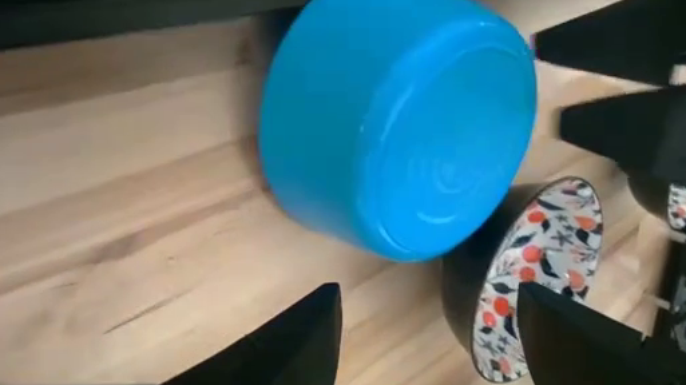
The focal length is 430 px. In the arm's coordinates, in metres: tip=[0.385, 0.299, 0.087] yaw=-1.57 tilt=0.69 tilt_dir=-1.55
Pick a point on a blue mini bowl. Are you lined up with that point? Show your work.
Blue mini bowl: pixel (397, 114)
Spot straight below the gripper: (273, 219)
Offset right in the image ≈ 0.016 m
Offset up in the image ≈ 0.045 m
Image right, in the arm's axes = (cos(yaw), sin(yaw)) = (cos(-1.57), sin(-1.57)) = (0.001, -1.000)
Image up, in the arm's axes = (-sin(yaw), cos(yaw)) = (1.000, 0.001)
Move = offset right × image right + offset up × image up = 0.016 × (0.001, -1.000) + 0.045 × (1.000, 0.001) = (0.045, -0.016) m
Goal = tip + move = (0.385, 0.299) + (0.045, -0.016) = (0.430, 0.283) m
Distance to move = √(0.045² + (-0.016)²) = 0.048 m
Lined up (within 0.02 m)? 0.048 ≥ 0.02, so no
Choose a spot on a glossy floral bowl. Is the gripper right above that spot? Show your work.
Glossy floral bowl: pixel (534, 243)
Spot straight below the gripper: (273, 219)
Offset right in the image ≈ 0.160 m
Offset up in the image ≈ -0.044 m
Image right, in the arm's axes = (cos(yaw), sin(yaw)) = (cos(-1.57), sin(-1.57)) = (0.001, -1.000)
Image up, in the arm's axes = (-sin(yaw), cos(yaw)) = (1.000, 0.001)
Move = offset right × image right + offset up × image up = 0.160 × (0.001, -1.000) + (-0.044) × (1.000, 0.001) = (-0.044, -0.160) m
Goal = tip + move = (0.385, 0.299) + (-0.044, -0.160) = (0.341, 0.139) m
Distance to move = √((-0.044)² + (-0.160)²) = 0.166 m
Lined up (within 0.02 m)? 0.166 ≥ 0.02, so no
